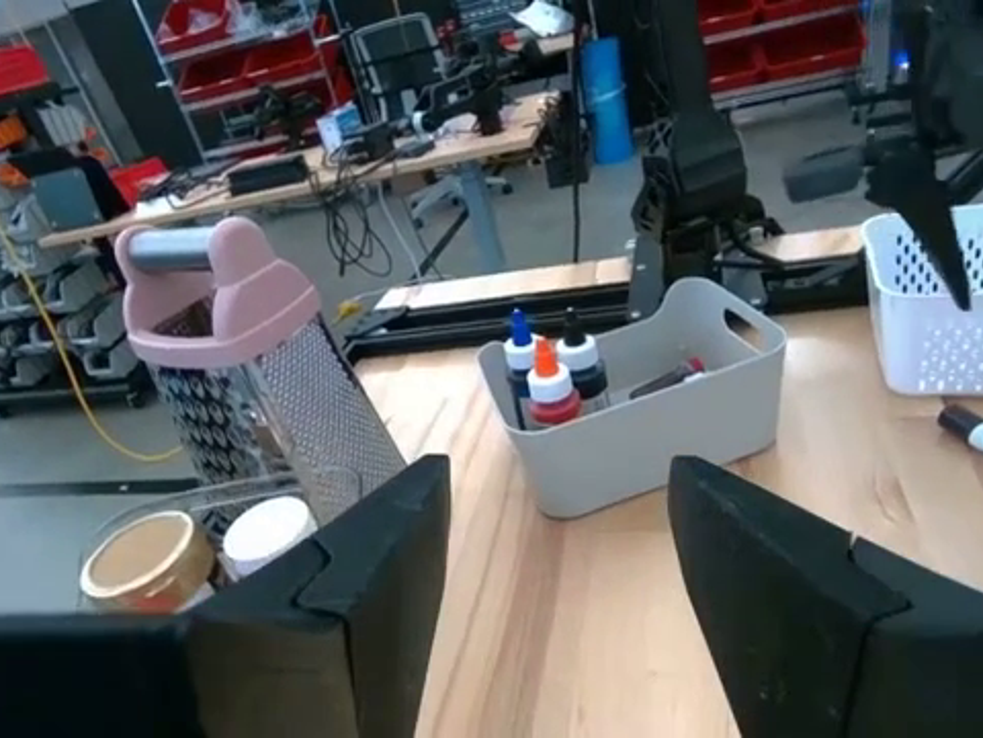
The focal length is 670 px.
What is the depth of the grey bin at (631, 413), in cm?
41.7
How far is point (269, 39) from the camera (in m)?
4.322
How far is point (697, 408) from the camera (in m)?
0.418
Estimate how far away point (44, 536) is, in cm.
212.5
